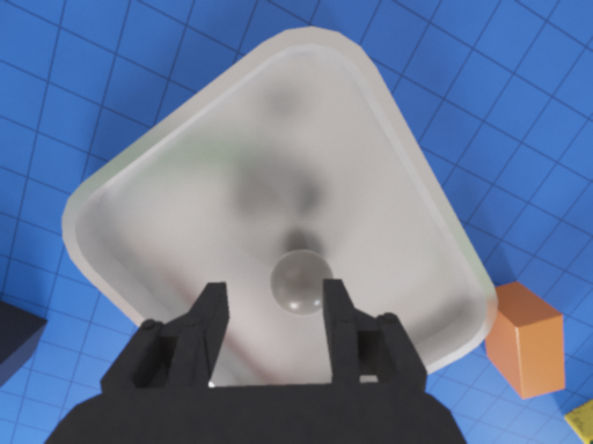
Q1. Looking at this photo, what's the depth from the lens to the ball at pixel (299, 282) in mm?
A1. 178 mm

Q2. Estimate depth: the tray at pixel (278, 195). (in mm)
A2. 199 mm

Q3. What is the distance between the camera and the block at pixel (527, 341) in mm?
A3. 199 mm

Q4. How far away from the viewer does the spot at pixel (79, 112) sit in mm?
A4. 181 mm

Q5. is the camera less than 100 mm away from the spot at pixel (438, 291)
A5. No

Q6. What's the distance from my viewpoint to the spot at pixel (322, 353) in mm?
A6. 241 mm

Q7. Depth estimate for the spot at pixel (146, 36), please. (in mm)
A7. 170 mm

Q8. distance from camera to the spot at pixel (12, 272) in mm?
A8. 212 mm

